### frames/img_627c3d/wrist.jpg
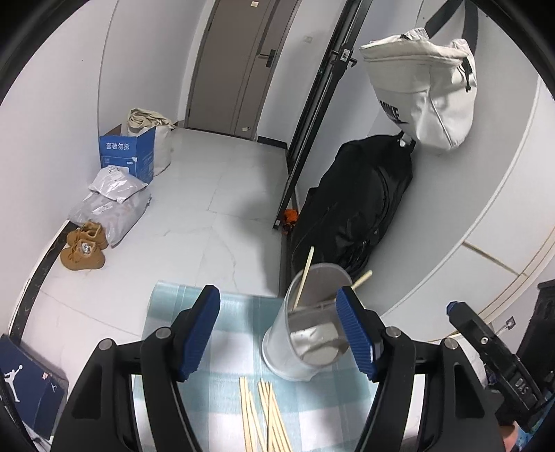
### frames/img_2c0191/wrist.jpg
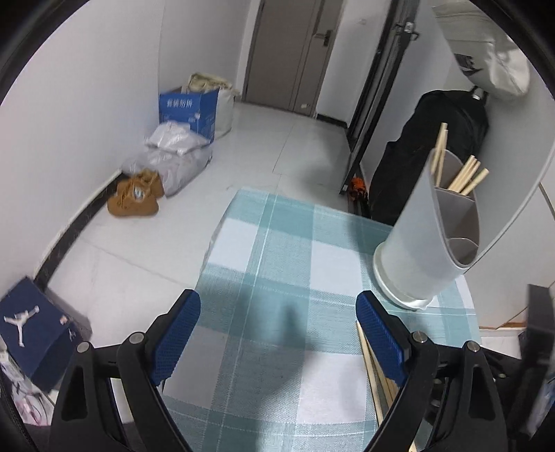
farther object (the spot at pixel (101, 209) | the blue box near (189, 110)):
The blue box near (189, 110).
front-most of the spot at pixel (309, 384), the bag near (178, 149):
The spot at pixel (309, 384).
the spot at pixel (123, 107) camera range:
0.653 m.
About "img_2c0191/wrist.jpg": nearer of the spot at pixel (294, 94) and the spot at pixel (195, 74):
The spot at pixel (195, 74).
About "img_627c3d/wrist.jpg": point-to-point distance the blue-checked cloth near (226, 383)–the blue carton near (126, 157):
1.161 m.
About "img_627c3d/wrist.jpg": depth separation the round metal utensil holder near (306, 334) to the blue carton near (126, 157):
0.616 m.
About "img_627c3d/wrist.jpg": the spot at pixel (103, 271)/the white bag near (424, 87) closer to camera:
The white bag near (424, 87).
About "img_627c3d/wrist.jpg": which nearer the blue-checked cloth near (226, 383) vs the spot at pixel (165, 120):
The blue-checked cloth near (226, 383).
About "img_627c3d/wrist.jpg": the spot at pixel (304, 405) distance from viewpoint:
0.264 m.
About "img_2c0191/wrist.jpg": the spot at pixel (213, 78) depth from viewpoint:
1.054 m.
